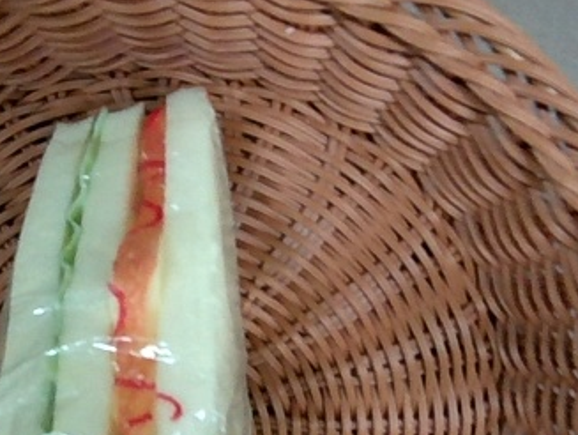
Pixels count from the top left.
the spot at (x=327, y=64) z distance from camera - 181 millimetres
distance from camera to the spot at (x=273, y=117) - 202 millimetres
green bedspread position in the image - can't see any green bedspread
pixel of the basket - (x=458, y=297)
